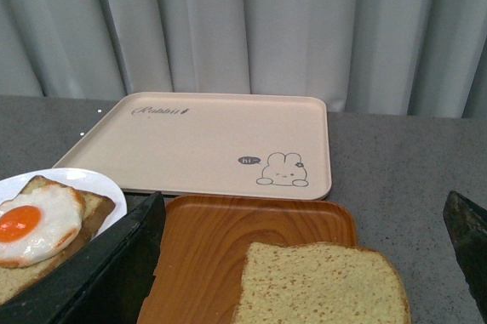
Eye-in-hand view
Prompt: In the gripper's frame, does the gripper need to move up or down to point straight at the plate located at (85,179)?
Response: down

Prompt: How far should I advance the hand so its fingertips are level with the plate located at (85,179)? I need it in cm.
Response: 24.6

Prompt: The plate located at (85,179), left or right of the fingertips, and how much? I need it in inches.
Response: 9.3 left

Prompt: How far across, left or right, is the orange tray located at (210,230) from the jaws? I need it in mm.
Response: 76 left

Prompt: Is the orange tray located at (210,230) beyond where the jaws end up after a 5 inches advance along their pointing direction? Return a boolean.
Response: True

